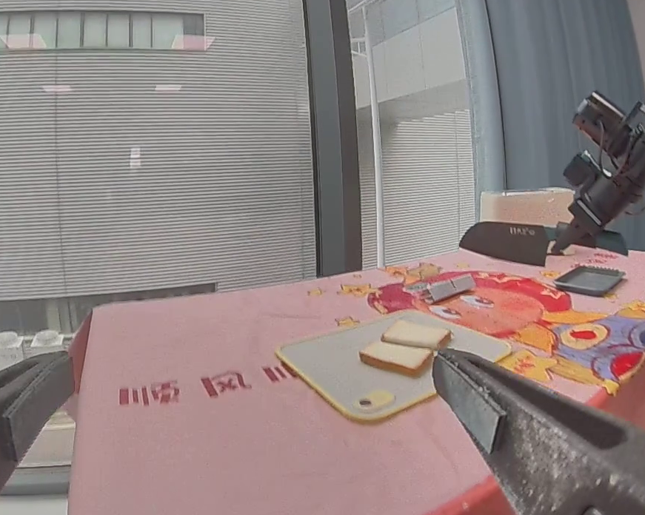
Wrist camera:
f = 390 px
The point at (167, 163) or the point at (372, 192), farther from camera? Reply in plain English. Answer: The point at (372, 192) is more distant.
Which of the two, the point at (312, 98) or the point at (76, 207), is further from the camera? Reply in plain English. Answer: the point at (312, 98)
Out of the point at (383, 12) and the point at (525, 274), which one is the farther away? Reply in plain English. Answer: The point at (383, 12), I'd say.
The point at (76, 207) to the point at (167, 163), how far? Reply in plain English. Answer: I get 11.7 inches.
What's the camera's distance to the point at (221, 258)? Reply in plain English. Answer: It's 46.5 inches away.
